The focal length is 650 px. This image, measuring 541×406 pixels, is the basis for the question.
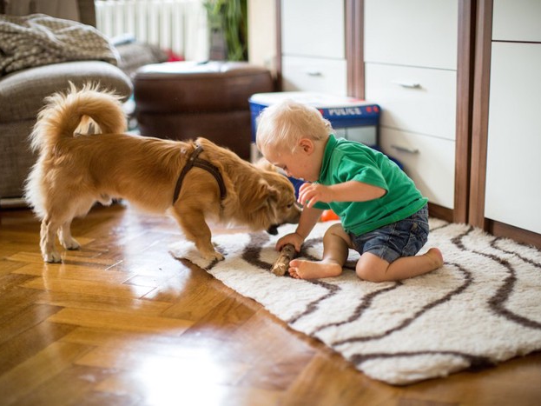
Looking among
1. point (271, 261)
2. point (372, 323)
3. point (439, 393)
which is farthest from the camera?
point (271, 261)

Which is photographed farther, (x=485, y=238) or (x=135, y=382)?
(x=485, y=238)

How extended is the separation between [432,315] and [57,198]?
1.23m

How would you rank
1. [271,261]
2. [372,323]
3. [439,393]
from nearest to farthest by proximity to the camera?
1. [439,393]
2. [372,323]
3. [271,261]

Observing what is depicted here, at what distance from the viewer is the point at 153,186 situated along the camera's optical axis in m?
2.06

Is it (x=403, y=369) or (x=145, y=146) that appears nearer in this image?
(x=403, y=369)

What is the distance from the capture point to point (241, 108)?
3372mm

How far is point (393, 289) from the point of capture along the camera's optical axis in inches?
66.6

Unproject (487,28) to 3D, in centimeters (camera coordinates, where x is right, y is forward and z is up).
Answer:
(68, 202, 55)

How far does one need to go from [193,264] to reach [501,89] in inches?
43.4

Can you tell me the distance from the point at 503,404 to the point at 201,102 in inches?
95.6

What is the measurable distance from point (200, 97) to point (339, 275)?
1726mm

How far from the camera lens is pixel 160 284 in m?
1.87

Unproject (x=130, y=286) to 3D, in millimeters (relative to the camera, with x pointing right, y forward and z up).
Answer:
(-399, 1864, -238)

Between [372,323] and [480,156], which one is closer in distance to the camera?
[372,323]

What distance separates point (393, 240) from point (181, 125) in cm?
179

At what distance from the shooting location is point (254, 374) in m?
1.30

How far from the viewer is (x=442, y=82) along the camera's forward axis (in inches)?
89.0

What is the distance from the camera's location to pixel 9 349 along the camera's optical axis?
4.83ft

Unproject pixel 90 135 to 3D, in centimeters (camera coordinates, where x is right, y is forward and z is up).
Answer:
(-59, 214, 22)

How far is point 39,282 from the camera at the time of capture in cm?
191

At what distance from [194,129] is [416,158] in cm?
130

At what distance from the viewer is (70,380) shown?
1.31 m
